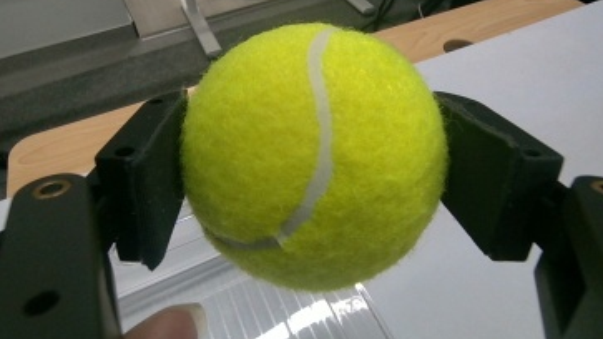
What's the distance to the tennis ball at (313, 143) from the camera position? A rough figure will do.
The camera is 8 centimeters from the tennis ball at (313, 143).
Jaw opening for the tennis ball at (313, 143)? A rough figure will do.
I'd put it at 7 centimeters.
